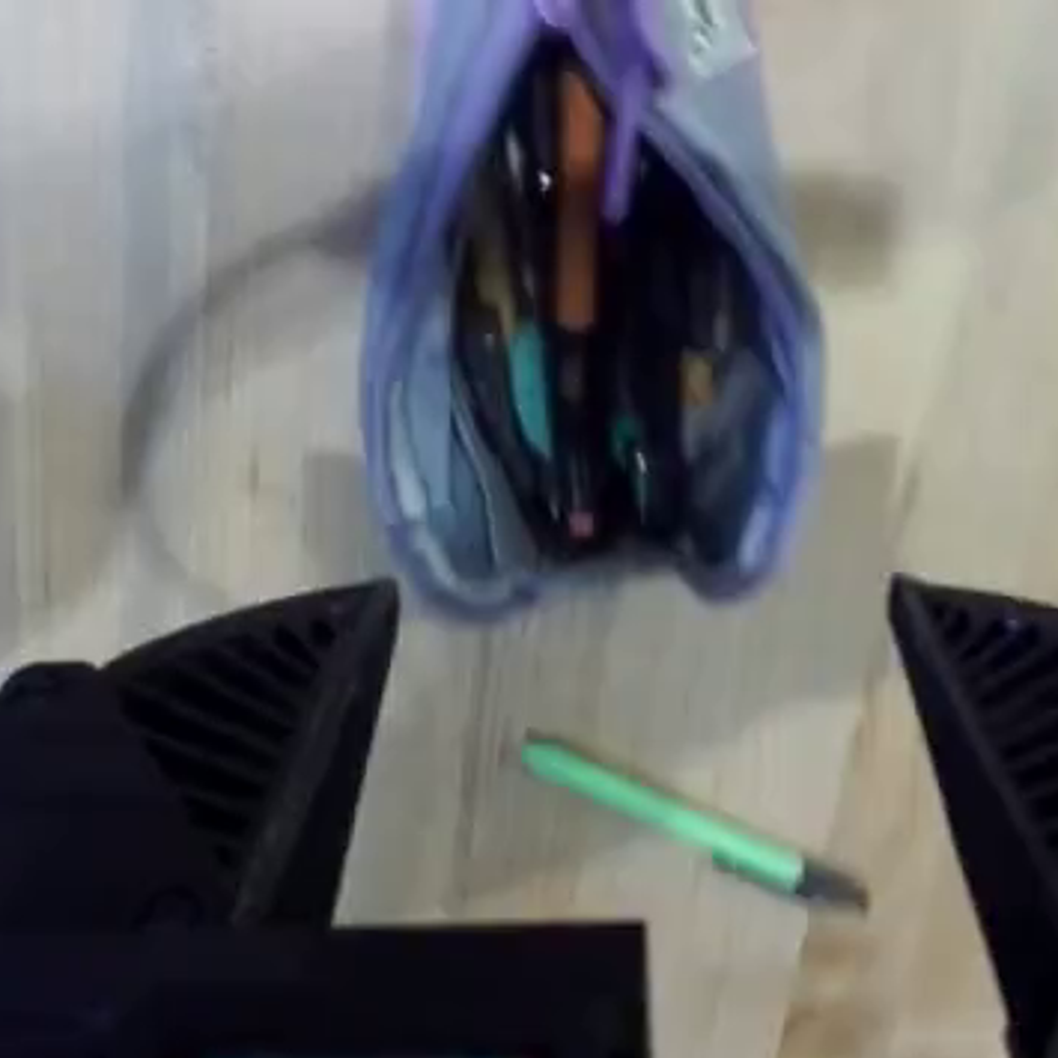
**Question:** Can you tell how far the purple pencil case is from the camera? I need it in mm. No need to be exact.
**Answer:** About 241 mm

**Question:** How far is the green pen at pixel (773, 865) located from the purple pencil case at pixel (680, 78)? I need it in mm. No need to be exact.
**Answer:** About 281 mm

